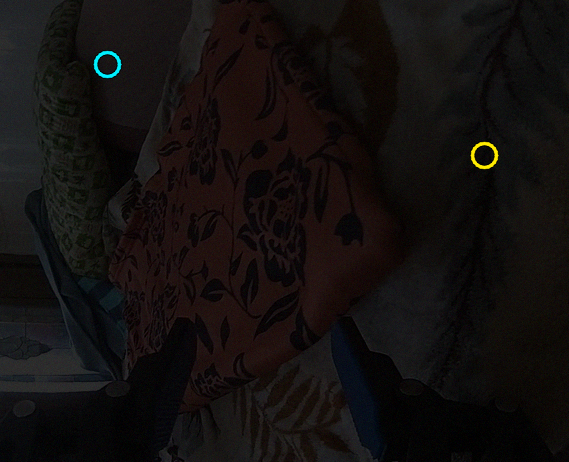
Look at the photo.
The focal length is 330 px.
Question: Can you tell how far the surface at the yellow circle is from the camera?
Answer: 10.1 centimetres

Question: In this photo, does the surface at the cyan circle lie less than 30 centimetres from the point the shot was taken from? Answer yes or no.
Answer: No

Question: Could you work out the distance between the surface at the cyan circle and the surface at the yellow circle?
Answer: 56.1 centimetres

